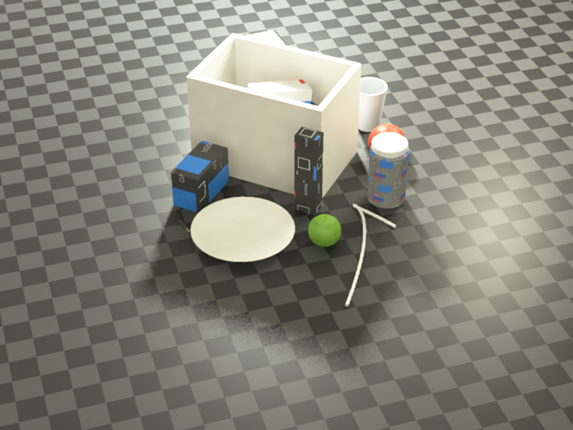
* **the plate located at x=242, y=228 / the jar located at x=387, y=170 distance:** 0.31 meters
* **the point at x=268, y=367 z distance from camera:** 1.98 meters
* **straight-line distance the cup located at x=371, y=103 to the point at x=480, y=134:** 0.26 meters
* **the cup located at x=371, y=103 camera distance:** 2.50 meters
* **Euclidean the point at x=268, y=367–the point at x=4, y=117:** 1.00 meters
